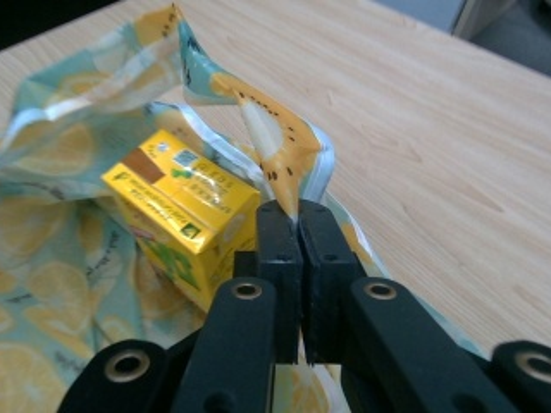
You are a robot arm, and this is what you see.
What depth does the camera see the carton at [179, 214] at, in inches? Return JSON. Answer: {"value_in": 5.8}
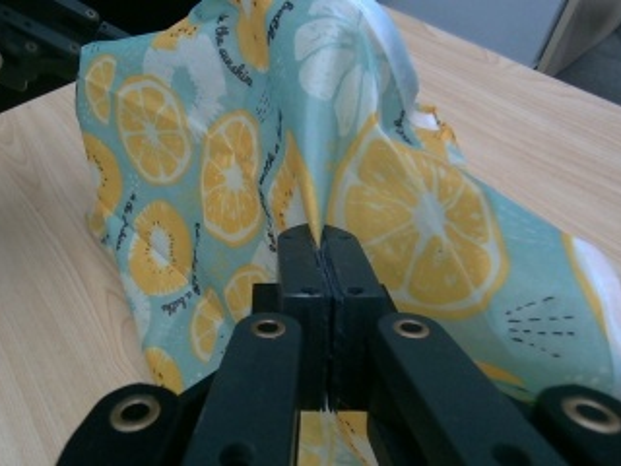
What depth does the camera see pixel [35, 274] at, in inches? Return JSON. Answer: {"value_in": 11.8}
